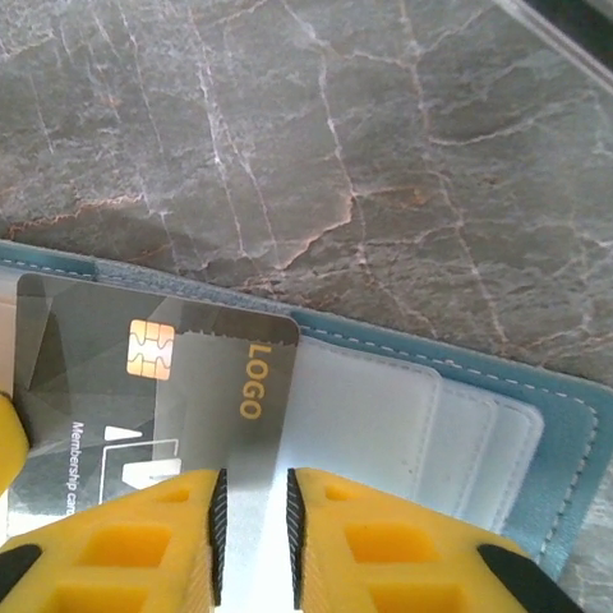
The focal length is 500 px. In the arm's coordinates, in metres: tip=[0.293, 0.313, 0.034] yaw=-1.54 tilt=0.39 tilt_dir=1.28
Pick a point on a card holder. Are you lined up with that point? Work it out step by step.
Card holder: pixel (580, 411)
Going straight down, the gripper lands at: (267, 473)
Gap right in the picture ≈ 0.051 m
Gap up in the picture ≈ 0.020 m
Picture right, in the arm's axes = (cos(yaw), sin(yaw)) = (cos(-1.54), sin(-1.54)) = (0.031, -1.000)
Picture up, in the arm's axes = (-sin(yaw), cos(yaw)) = (1.000, 0.031)
Move = gap right · picture right + gap up · picture up = 0.051 · (0.031, -1.000) + 0.020 · (1.000, 0.031) = (0.022, -0.050) m
Goal = tip + move = (0.293, 0.313) + (0.022, -0.050) = (0.315, 0.263) m
Distance to move = √(0.022² + (-0.050)²) = 0.055 m
Lined up (within 0.02 m)? 0.055 ≥ 0.02, so no
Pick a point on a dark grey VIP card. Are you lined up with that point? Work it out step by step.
Dark grey VIP card: pixel (143, 388)
Going straight down, the gripper lands at: (267, 473)
Gap right in the picture ≈ -0.025 m
Gap up in the picture ≈ 0.016 m
Picture right, in the arm's axes = (cos(yaw), sin(yaw)) = (cos(-1.54), sin(-1.54)) = (0.031, -1.000)
Picture up, in the arm's axes = (-sin(yaw), cos(yaw)) = (1.000, 0.031)
Move = gap right · picture right + gap up · picture up = -0.025 · (0.031, -1.000) + 0.016 · (1.000, 0.031) = (0.015, 0.025) m
Goal = tip + move = (0.293, 0.313) + (0.015, 0.025) = (0.308, 0.338) m
Distance to move = √(0.015² + 0.025²) = 0.029 m
Lined up (within 0.02 m)? 0.029 ≥ 0.02, so no
